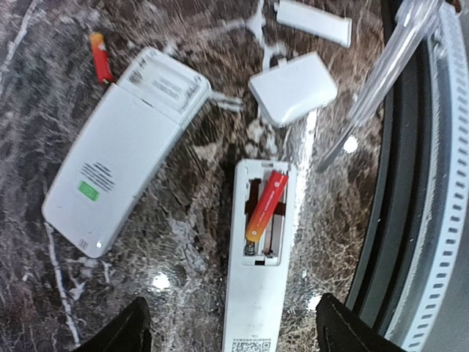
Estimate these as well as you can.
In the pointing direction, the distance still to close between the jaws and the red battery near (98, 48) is 11 centimetres.
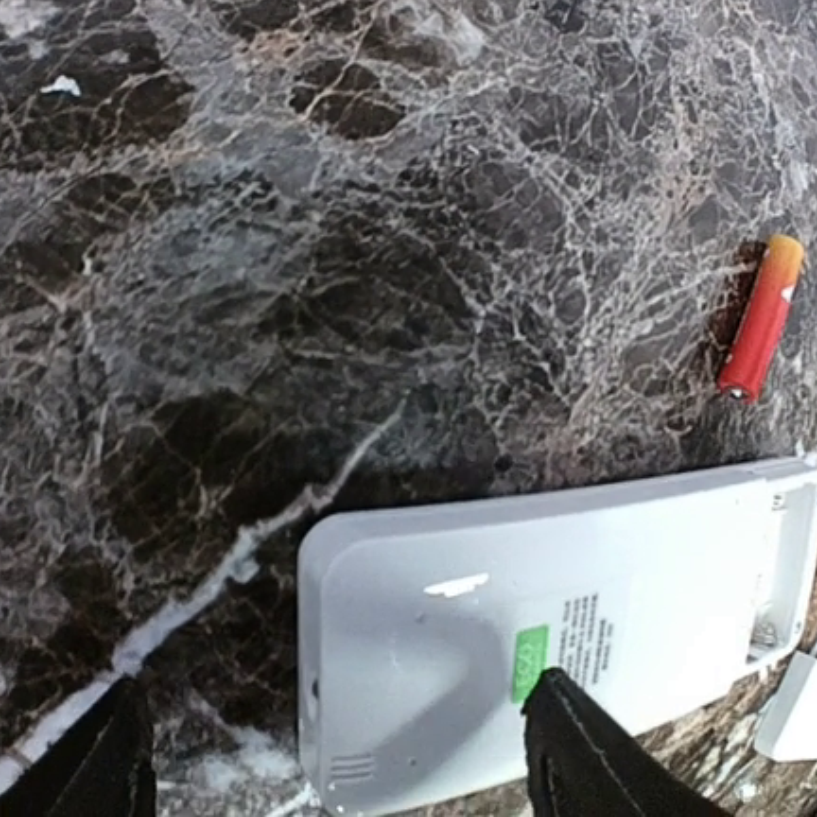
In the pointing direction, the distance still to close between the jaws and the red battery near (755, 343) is 6 centimetres.
